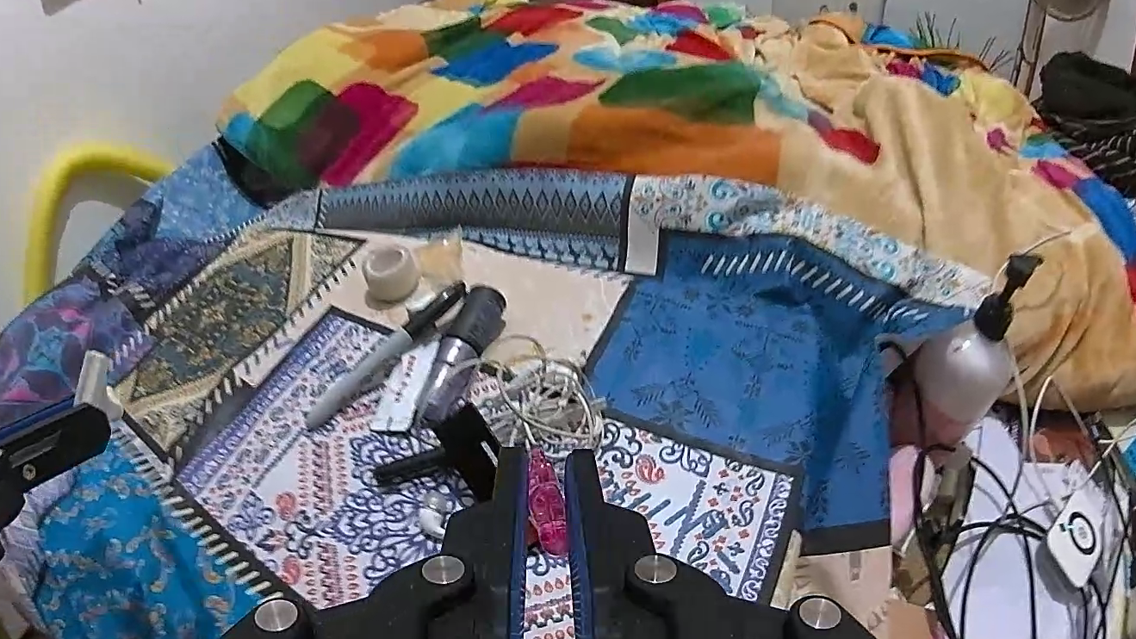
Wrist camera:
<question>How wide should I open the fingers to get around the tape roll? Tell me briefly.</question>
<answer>Maybe 3.8cm.</answer>
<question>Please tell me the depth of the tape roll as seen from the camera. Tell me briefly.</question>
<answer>Approximately 37.1cm.</answer>
